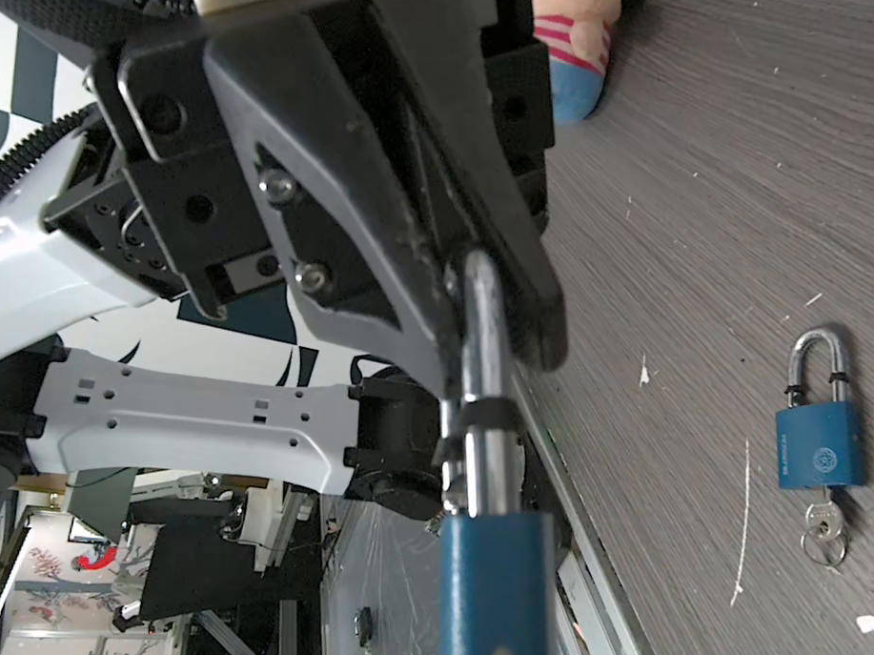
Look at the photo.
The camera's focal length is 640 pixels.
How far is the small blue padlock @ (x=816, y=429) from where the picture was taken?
11.3 in
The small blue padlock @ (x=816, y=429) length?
2.9 in
